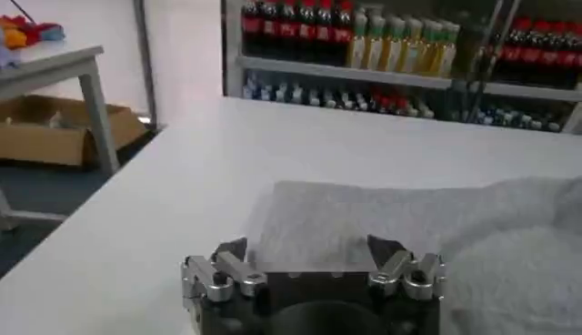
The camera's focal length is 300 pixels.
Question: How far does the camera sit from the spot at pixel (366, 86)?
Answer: 1.45 m

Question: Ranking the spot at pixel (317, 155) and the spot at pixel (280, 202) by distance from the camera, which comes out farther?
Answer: the spot at pixel (317, 155)

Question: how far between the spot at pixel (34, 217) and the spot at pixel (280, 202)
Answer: 1.43 m

